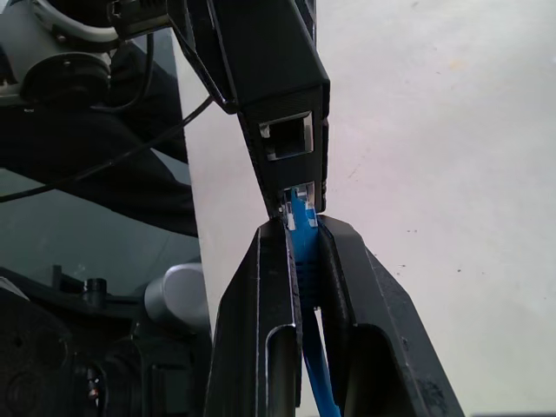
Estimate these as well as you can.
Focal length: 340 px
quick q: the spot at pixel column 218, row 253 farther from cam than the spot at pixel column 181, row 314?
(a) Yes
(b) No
(b) No

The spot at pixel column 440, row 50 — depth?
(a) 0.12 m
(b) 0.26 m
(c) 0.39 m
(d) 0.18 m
(b) 0.26 m

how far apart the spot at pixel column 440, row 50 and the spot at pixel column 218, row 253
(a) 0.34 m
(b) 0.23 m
(b) 0.23 m

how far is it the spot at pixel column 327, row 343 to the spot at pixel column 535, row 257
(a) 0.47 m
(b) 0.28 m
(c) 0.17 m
(c) 0.17 m

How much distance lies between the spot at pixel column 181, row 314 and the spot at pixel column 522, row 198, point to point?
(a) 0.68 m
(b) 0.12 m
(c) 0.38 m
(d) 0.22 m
(c) 0.38 m

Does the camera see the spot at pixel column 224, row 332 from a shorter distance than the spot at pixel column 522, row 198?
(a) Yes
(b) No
(a) Yes

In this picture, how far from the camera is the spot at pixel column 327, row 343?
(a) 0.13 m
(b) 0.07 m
(b) 0.07 m

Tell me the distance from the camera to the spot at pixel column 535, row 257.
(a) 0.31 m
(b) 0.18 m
(b) 0.18 m

